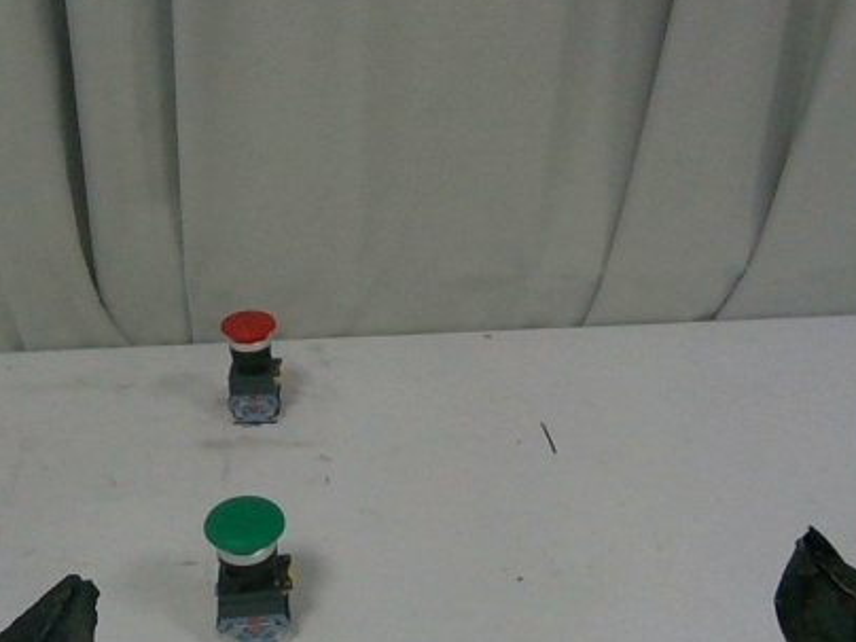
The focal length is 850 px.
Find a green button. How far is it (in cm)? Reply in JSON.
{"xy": [244, 526], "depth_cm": 39.9}
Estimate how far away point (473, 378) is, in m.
0.661
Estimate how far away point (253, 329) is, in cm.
58.0
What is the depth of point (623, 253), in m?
0.677
